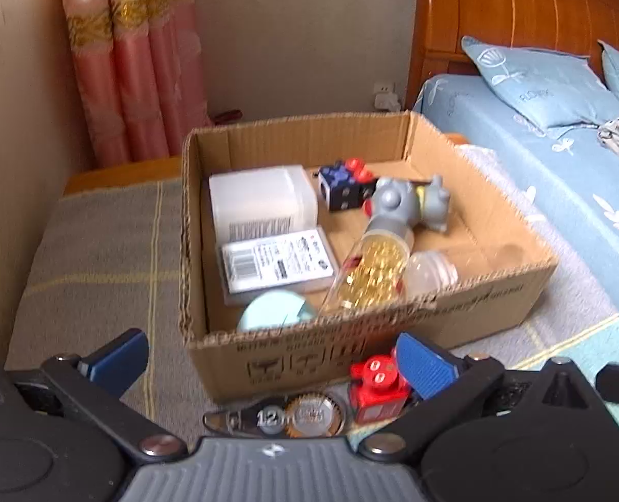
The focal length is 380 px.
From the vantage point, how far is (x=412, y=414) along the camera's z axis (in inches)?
2.81

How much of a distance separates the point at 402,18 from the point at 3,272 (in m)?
1.344

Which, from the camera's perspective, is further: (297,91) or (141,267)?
(297,91)

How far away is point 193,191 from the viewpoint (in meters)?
0.307

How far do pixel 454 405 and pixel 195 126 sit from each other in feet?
3.028

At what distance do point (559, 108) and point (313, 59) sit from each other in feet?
2.648

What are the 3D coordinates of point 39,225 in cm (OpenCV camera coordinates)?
(-31.9, -3.0, 37.2)

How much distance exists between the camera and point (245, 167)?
393mm

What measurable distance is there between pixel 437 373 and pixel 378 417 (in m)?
0.132

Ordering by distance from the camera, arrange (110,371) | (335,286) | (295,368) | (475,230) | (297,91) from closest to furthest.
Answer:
(110,371), (295,368), (335,286), (475,230), (297,91)

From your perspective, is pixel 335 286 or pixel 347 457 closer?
pixel 347 457

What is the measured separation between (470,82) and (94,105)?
1.081 m

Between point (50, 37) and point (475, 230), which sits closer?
point (475, 230)

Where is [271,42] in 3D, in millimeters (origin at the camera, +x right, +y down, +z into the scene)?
(-111, -669, 1095)

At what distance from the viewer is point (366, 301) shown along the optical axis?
0.253 meters

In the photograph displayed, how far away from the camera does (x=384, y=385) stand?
0.655ft

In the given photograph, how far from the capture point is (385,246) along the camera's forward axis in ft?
0.887

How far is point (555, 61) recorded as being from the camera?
3.467ft

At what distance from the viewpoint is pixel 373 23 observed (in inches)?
44.40

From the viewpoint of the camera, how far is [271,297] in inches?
9.98

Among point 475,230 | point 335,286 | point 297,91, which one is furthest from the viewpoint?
point 297,91

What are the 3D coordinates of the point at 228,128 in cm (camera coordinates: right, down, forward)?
(-7.9, -12.2, 36.0)

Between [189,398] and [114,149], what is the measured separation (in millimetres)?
441
